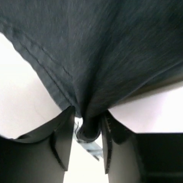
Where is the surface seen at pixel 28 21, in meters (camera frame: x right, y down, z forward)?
(-0.061, -0.067, 0.144)

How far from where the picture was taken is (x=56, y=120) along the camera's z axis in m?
0.10

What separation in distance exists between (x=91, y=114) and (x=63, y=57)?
0.215ft

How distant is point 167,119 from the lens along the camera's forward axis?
0.16 meters

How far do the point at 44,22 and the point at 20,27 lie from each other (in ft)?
0.11

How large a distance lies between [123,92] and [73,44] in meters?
0.06

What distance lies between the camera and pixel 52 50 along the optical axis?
155mm

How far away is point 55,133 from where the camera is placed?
79 mm

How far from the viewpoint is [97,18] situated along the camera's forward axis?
110 mm

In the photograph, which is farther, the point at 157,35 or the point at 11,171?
the point at 157,35

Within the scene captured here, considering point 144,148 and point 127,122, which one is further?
point 127,122

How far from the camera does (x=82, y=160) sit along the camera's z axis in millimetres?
254

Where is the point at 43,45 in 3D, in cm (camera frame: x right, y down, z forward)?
(-5.0, -4.8, 15.6)

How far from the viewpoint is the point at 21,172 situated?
0.133 feet

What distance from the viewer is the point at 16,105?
0.20 metres

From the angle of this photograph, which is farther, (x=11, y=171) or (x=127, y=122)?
(x=127, y=122)

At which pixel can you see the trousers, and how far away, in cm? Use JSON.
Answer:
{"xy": [107, 49], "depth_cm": 12.5}

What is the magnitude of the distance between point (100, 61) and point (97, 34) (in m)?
0.02
